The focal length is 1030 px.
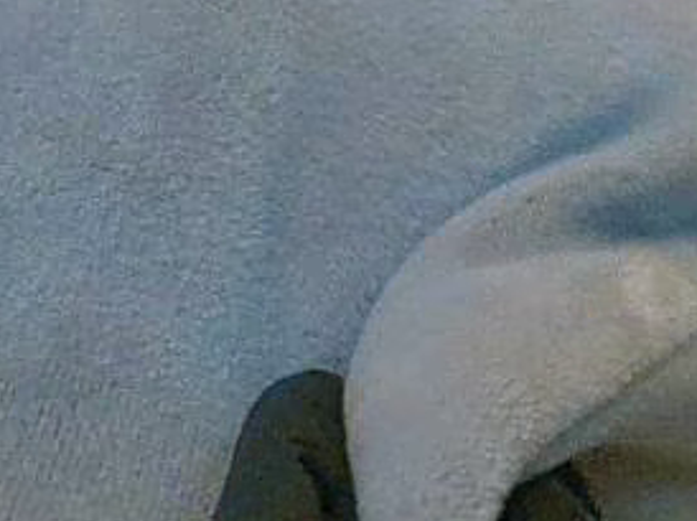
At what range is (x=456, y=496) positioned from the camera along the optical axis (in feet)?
0.227

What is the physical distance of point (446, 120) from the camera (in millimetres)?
111

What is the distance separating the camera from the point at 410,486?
71 mm

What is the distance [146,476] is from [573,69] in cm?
6.1

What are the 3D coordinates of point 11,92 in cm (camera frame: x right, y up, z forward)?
(-3.7, 1.8, 11.3)

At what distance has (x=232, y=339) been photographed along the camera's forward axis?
0.103 m

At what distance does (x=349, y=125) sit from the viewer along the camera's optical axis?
4.39 inches

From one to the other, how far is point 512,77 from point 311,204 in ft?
0.083

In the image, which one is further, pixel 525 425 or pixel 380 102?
pixel 380 102

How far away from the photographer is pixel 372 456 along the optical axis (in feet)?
0.246

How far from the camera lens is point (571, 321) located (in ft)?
0.282

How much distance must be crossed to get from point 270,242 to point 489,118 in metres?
0.026

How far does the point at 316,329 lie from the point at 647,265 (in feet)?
0.105

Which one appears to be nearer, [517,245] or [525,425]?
[525,425]

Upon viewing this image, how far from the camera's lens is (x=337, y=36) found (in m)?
0.116

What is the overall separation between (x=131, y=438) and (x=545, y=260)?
43 millimetres

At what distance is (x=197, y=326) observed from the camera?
4.08 inches

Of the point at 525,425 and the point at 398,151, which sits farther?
the point at 398,151

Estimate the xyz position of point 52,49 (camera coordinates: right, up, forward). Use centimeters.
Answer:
(-3.3, 2.3, 11.5)

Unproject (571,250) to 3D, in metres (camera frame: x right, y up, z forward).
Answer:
(0.020, 0.001, 0.096)

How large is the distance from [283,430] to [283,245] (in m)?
0.029
